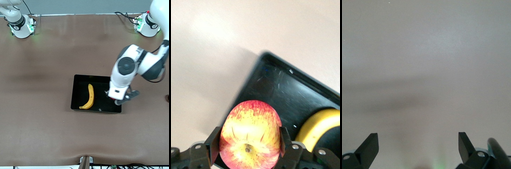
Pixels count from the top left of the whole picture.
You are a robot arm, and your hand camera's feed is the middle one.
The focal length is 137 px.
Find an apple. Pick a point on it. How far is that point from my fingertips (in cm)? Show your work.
Where the fingertips would meet: pixel (250, 137), depth ~ 16.4 cm
Apple: pixel (250, 133), depth ~ 12.6 cm
Ahead = object depth - fingertip depth = 12.6 - 16.4 = -3.8 cm
Right of the fingertips ~ 0.2 cm
Down from the fingertips ~ -1.8 cm
Straight-line distance = sqrt(ahead**2 + right**2 + down**2) = sqrt((-3.8)**2 + 0.2**2 + (-1.8)**2) = 4.2 cm
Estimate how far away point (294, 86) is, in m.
0.33
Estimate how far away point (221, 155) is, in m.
0.14
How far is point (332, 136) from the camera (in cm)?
34.5
